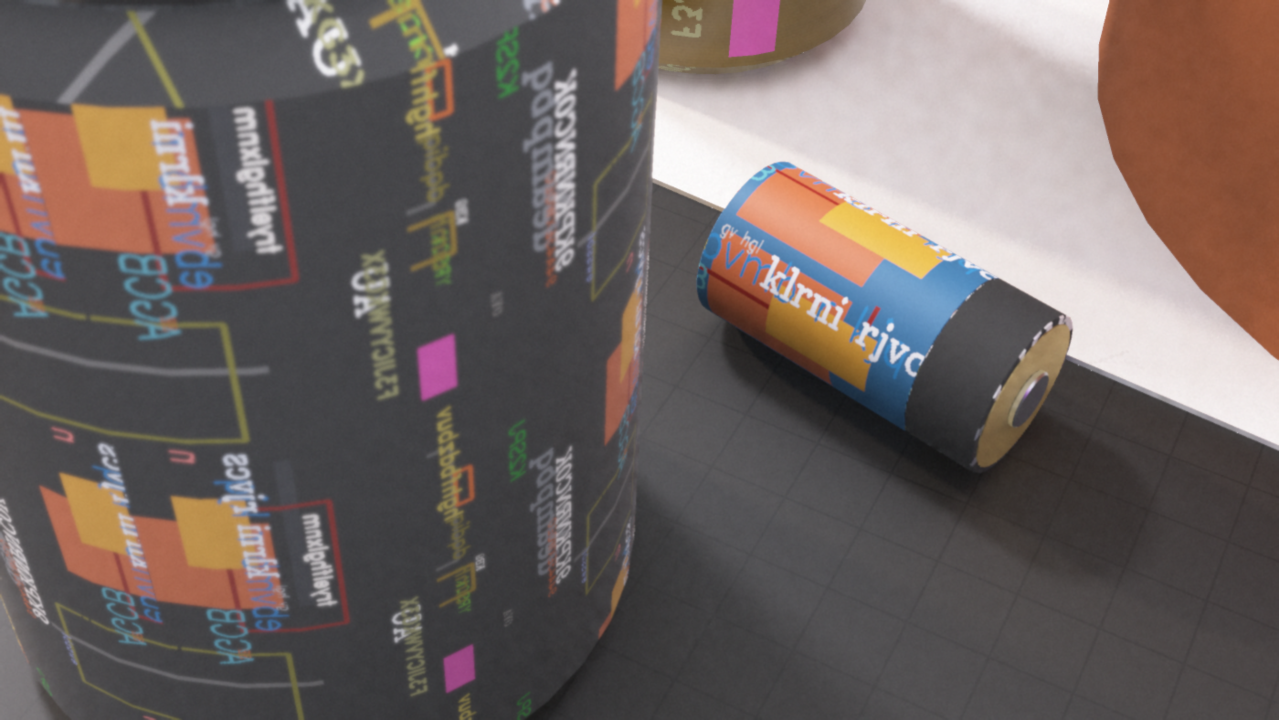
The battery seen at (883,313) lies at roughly 245 mm from the camera.
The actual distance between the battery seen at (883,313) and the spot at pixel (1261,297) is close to 67 mm.
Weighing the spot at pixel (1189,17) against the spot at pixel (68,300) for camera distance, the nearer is the spot at pixel (68,300).
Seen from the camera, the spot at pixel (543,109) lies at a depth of 150 mm.
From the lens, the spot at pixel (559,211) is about 161 mm away.
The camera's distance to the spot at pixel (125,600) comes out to 183 mm.
